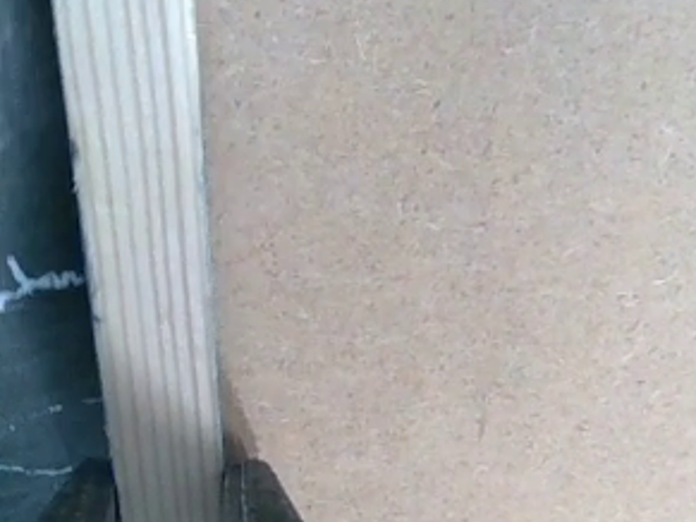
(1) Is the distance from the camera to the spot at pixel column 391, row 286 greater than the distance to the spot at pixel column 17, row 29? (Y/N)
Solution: Y
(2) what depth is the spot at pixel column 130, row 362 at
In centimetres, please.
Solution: Roughly 15.6 cm
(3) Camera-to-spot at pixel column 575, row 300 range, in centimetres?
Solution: Roughly 17.9 cm
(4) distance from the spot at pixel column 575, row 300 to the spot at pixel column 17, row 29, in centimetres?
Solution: Roughly 9.9 cm
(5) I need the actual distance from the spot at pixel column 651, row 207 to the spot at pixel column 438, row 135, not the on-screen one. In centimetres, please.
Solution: Roughly 3.8 cm
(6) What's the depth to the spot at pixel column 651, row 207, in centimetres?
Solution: Roughly 17.4 cm
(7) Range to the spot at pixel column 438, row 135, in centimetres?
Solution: Roughly 16.2 cm
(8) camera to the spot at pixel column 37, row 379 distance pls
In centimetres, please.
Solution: Roughly 17.2 cm
